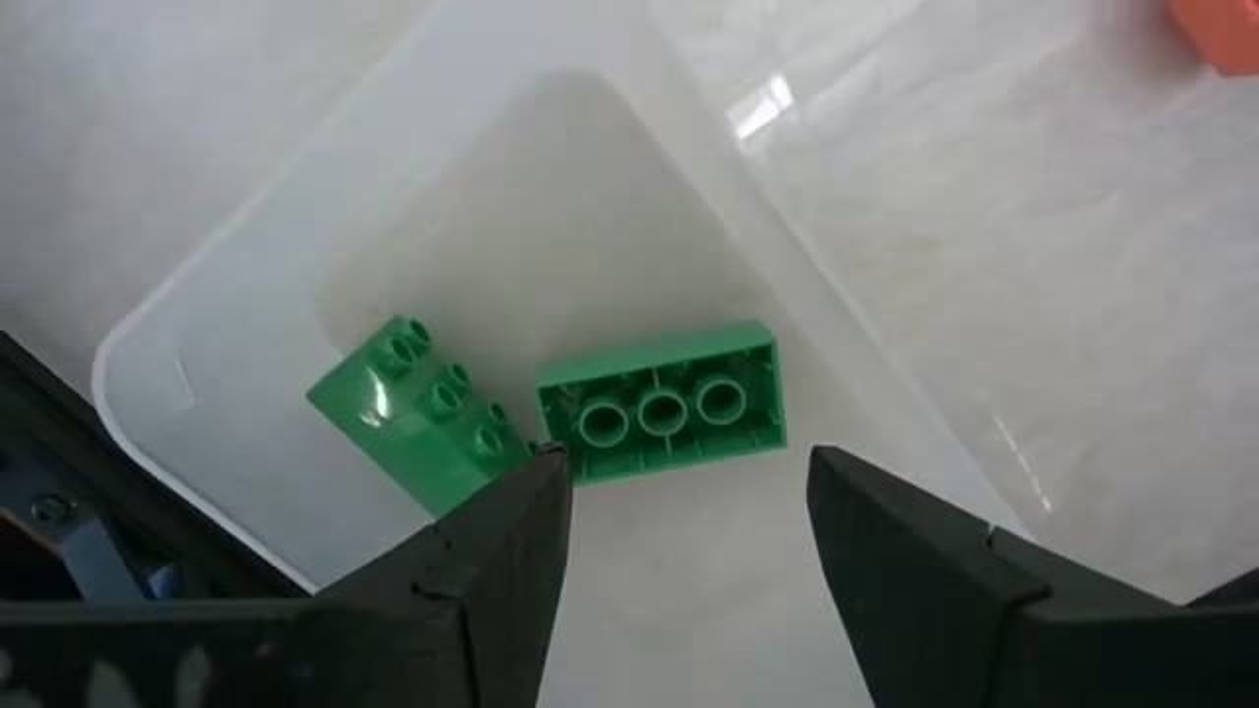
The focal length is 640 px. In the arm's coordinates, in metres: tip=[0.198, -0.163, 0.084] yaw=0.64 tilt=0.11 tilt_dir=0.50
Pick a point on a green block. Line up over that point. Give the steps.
Green block: at (654, 406)
Going straight down, the gripper lands at: (647, 343)
Error right in the image ≈ 0.002 m
Error up in the image ≈ -0.018 m
Image right, in the arm's axes = (cos(yaw), sin(yaw)) = (cos(0.64), sin(0.64)) = (0.802, 0.597)
Image up, in the arm's axes = (-sin(yaw), cos(yaw)) = (-0.597, 0.802)
Move = error right × image right + error up × image up = 0.002 × (0.802, 0.597) + (-0.018) × (-0.597, 0.802) = (0.012, -0.013) m
Goal = tip + move = (0.198, -0.163) + (0.012, -0.013) = (0.210, -0.176) m
Distance to move = √(0.012² + (-0.013)²) = 0.018 m
Lined up before moving (within 0.02 m)? 0.018 < 0.02, so yes
